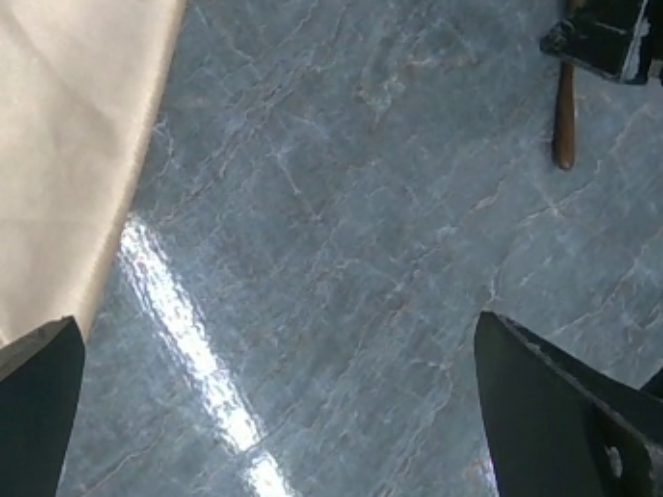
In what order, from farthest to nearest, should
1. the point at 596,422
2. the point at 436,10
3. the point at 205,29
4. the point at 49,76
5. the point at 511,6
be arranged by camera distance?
1. the point at 511,6
2. the point at 436,10
3. the point at 205,29
4. the point at 49,76
5. the point at 596,422

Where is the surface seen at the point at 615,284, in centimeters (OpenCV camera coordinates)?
(17.9, 2.2, 48.8)

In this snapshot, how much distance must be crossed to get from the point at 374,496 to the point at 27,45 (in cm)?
27.3

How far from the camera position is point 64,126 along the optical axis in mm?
309

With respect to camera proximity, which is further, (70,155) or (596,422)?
(70,155)

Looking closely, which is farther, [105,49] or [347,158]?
[347,158]

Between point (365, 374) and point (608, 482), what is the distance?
11.87 inches

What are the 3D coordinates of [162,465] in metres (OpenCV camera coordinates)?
(-0.075, 0.097, 0.334)

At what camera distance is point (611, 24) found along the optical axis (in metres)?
0.40

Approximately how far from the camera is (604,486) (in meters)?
0.09

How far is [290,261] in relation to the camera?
1.204 feet

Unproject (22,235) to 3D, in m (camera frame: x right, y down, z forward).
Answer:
(-0.126, -0.005, 0.301)

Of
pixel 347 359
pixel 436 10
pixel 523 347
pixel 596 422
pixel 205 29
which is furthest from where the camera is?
pixel 436 10

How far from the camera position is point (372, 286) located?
1.286ft

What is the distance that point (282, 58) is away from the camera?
1.199 feet

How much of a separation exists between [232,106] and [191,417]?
14.4 cm

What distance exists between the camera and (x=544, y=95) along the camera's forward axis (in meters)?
0.46

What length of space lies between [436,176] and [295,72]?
0.324 ft

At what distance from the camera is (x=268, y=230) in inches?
14.23

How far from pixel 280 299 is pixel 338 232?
0.05 metres

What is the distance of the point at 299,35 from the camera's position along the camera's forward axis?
1.214ft

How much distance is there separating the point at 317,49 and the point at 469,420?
0.714ft

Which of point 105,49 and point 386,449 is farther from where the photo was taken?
point 386,449
